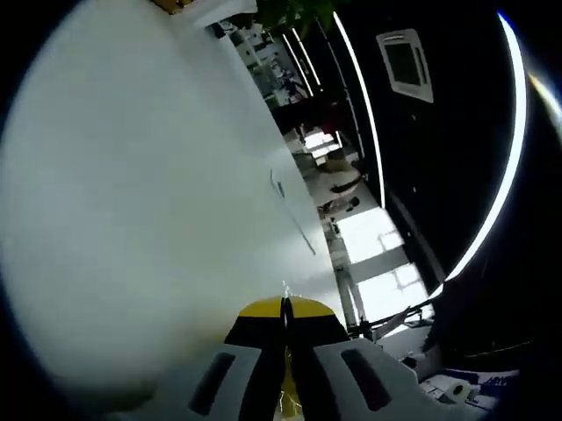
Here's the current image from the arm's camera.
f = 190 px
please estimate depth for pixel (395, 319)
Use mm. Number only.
729
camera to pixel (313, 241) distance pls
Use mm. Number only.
581
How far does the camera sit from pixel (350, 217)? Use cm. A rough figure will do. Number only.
582
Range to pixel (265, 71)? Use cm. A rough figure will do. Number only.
224
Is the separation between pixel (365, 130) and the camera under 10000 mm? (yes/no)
yes
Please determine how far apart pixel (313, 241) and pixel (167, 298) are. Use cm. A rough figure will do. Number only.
53
